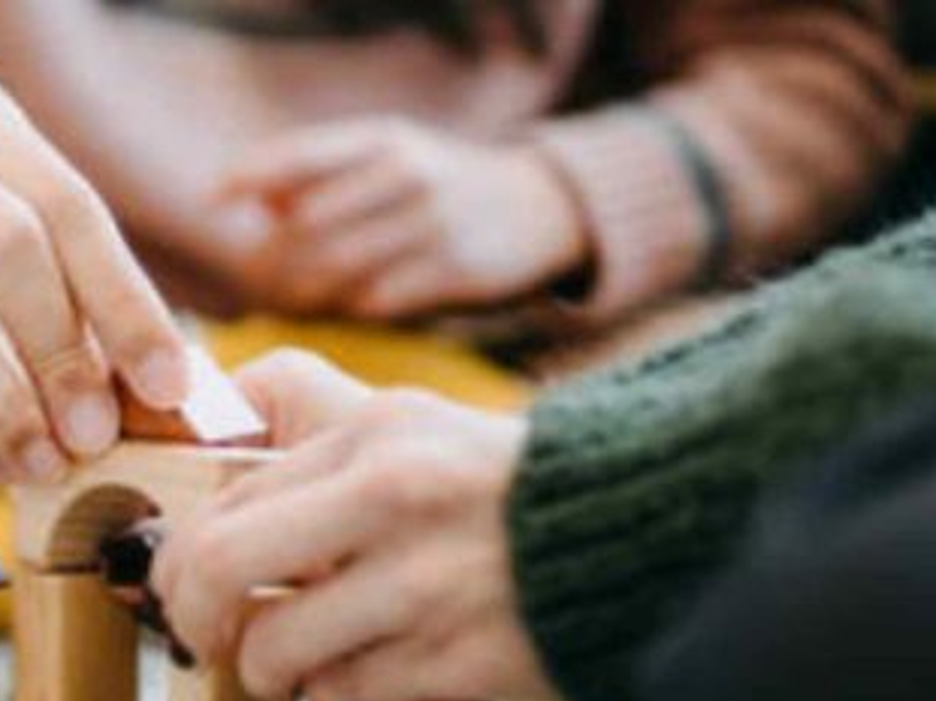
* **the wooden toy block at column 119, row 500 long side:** 6.2 centimetres
